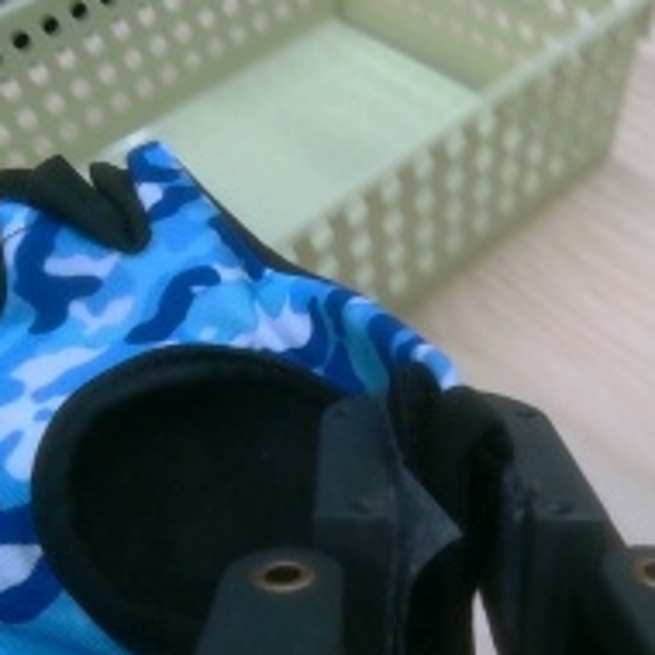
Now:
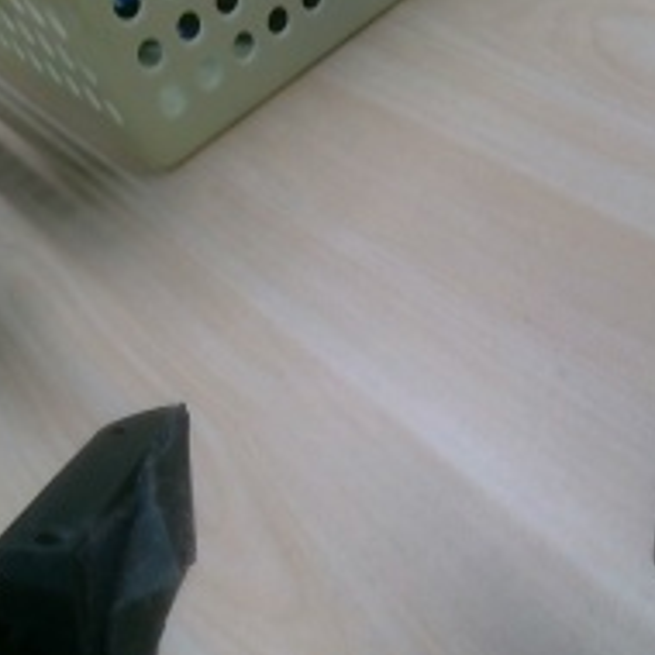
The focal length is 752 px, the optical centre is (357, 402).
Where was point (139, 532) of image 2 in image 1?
on the gripper
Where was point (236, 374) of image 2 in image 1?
out of view
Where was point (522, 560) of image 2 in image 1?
out of view
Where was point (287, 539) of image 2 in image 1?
out of view
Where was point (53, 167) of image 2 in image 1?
hidden
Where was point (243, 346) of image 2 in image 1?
out of view
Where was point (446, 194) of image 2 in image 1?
hidden
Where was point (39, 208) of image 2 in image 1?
hidden
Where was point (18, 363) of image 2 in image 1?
out of view
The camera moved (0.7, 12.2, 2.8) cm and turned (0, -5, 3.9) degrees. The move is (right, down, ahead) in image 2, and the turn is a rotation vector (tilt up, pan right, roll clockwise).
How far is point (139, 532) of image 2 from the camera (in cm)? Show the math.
Same point in image 1: it moves with the camera, so can't triangulate
Depth by eye ≈ 7.5 cm
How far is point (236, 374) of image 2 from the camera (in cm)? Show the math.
Same point in image 1: out of view, so can't triangulate
Depth by eye ≈ 20.0 cm
